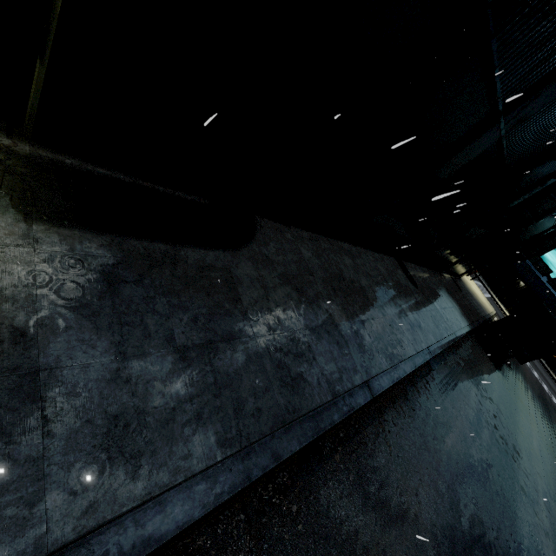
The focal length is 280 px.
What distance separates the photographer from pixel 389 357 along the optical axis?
276 inches

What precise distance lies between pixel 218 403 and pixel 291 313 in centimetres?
230

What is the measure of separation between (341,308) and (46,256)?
218 inches

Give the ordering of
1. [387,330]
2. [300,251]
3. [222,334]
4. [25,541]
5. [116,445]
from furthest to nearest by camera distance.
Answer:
[387,330] > [300,251] > [222,334] > [116,445] > [25,541]

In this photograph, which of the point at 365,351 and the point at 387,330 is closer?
the point at 365,351

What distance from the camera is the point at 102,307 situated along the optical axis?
2.93 m

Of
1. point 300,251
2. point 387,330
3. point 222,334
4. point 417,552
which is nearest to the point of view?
point 222,334

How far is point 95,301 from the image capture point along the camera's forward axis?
9.57 feet

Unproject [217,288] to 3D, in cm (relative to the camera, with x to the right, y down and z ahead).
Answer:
(-92, 16, 422)

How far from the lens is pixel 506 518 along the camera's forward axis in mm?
7254

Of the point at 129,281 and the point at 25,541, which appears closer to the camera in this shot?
the point at 25,541

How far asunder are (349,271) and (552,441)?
19.3 meters

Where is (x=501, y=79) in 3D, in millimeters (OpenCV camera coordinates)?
(4718, -4187, 5863)

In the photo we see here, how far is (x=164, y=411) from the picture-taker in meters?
2.80

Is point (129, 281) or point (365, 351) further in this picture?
point (365, 351)

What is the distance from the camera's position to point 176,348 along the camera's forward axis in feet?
10.7

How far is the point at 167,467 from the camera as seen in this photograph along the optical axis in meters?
2.56

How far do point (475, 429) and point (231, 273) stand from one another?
9.94 m

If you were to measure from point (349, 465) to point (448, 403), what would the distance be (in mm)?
6085

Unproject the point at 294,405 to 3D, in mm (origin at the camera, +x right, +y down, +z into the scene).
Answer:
(245, 1840, 4020)

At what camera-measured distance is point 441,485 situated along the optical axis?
236 inches

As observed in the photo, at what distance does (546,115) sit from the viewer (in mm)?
7805

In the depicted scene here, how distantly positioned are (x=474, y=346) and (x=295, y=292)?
51.9ft
